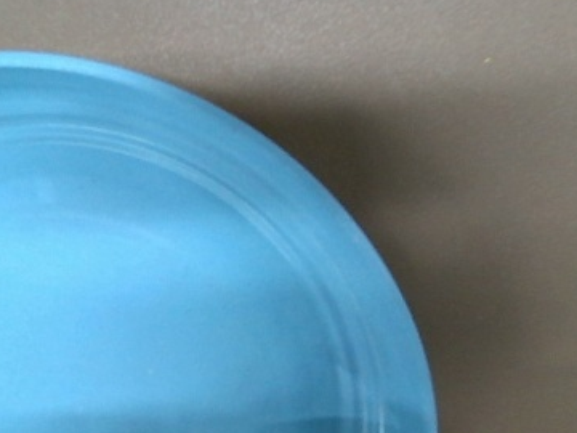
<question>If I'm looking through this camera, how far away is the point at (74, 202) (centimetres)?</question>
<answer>The depth is 16 cm.</answer>
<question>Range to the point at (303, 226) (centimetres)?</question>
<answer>About 15 cm.</answer>
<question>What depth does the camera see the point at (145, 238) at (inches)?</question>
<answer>It's 6 in away.</answer>
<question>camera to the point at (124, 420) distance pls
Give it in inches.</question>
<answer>Roughly 7 in.</answer>
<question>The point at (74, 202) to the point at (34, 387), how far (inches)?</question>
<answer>Around 2 in, point to point.</answer>
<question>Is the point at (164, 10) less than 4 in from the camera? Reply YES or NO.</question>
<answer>NO</answer>
